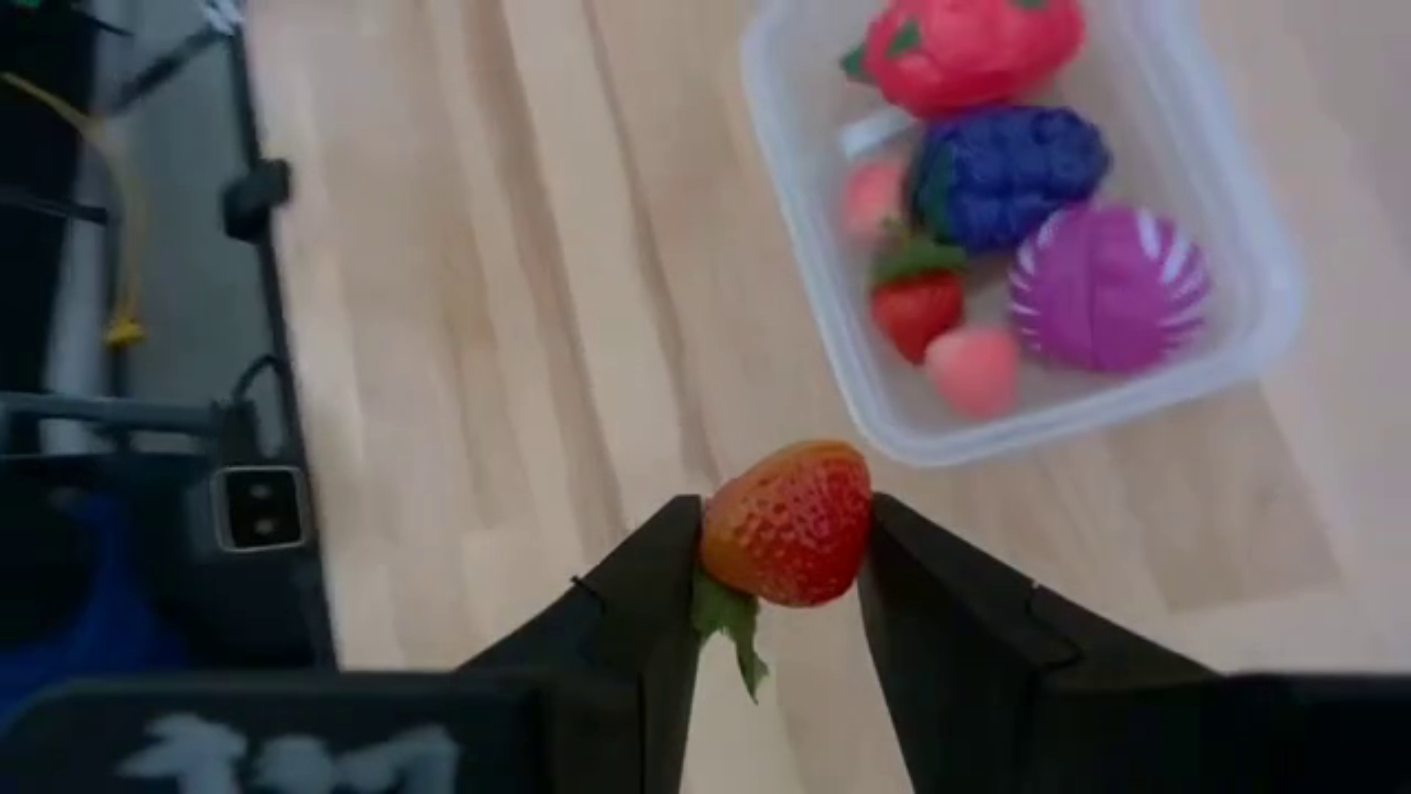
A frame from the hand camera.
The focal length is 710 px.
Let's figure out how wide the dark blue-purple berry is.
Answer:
5.9 cm.
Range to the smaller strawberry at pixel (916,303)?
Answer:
23.7 cm.
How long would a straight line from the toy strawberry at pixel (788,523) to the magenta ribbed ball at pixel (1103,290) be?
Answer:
15.9 cm.
